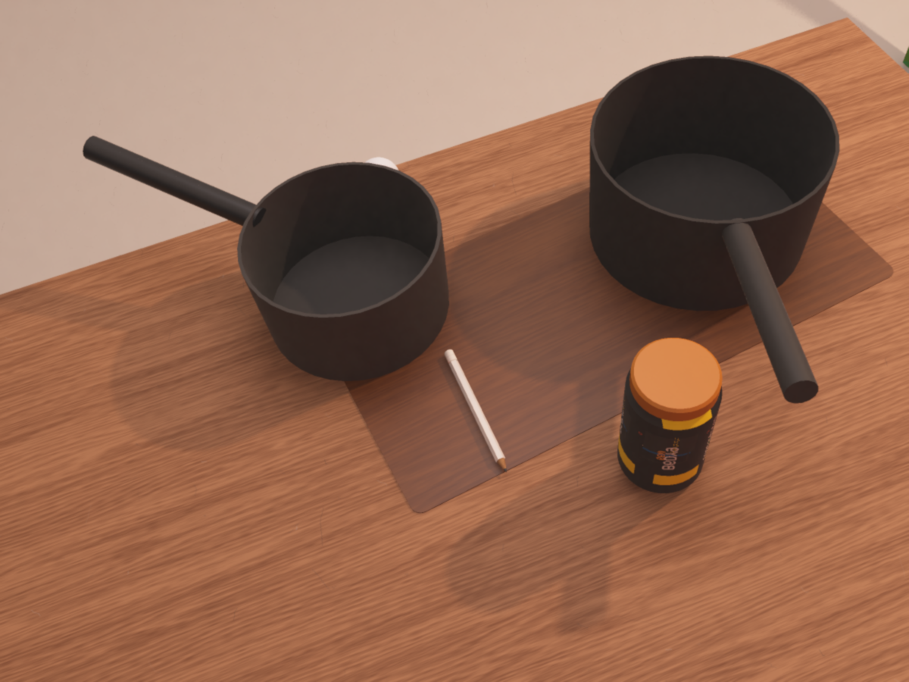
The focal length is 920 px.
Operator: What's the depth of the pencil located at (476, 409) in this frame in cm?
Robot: Roughly 74.9 cm
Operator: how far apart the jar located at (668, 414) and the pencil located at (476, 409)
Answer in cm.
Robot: Roughly 18.9 cm
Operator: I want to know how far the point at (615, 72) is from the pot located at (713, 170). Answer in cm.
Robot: Roughly 129.1 cm
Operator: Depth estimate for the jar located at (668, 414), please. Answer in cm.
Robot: Roughly 60.7 cm
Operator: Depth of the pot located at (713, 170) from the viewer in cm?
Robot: Roughly 88.4 cm
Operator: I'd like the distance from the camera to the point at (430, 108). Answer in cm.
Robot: Roughly 207.3 cm
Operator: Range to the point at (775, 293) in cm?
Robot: Roughly 64.1 cm
